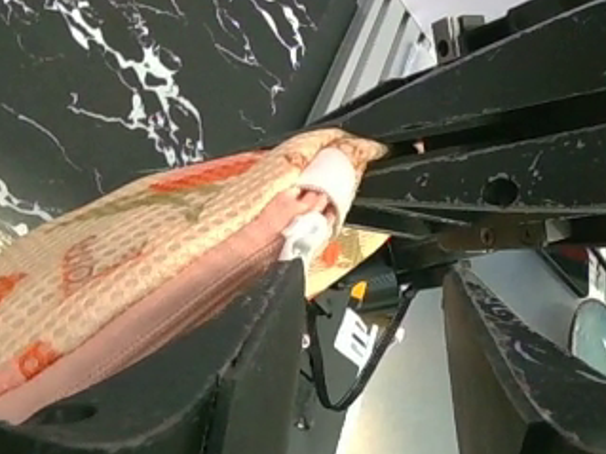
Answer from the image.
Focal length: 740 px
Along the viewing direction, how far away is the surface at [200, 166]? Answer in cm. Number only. 18.7
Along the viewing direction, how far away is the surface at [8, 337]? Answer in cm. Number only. 14.5
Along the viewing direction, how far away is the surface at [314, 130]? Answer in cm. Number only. 19.9
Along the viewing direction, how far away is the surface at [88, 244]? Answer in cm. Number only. 16.2
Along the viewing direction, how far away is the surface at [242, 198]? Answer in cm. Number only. 15.7
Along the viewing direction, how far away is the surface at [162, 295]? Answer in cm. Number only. 14.3
